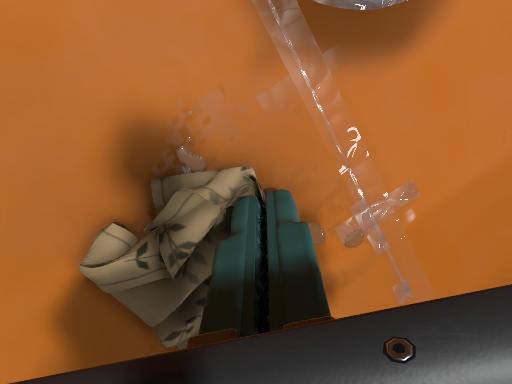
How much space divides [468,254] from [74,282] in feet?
0.652

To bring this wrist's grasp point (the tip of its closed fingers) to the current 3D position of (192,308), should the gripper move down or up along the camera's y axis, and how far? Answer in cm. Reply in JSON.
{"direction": "down", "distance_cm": 4.3}

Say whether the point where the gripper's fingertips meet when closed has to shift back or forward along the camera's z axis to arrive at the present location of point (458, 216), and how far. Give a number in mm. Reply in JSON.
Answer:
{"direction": "forward", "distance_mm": 33}

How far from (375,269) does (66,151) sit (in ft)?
0.508

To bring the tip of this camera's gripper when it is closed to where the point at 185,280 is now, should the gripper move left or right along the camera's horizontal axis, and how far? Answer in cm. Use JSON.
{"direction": "left", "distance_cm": 3.5}

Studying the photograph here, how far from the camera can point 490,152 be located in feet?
0.585

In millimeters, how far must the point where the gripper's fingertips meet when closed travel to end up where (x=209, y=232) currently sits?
27

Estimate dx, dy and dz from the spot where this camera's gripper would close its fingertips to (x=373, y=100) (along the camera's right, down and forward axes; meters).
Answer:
(0.048, -0.050, 0.007)

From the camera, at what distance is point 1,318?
0.157 meters

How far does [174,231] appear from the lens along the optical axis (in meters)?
0.146

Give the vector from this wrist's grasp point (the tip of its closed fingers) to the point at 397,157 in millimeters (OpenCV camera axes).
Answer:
(62, -26, 17)

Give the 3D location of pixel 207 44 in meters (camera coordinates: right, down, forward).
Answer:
(-0.019, -0.058, 0.141)

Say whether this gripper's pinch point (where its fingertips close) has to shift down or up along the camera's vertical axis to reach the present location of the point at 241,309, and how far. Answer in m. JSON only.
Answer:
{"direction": "down", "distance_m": 0.020}

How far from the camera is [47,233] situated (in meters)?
0.150

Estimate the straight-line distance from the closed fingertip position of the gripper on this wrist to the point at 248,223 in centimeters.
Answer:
2.5

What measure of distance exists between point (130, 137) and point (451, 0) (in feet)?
0.485

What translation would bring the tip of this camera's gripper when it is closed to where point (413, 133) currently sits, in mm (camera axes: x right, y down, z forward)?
(69, -37, 15)

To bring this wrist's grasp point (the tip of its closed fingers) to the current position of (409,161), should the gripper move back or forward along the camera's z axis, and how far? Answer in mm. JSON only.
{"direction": "forward", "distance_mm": 19}

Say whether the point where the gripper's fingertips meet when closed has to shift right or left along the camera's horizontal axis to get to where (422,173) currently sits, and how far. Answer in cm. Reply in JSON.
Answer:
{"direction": "right", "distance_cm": 7.6}

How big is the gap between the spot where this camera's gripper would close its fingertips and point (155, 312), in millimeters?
65
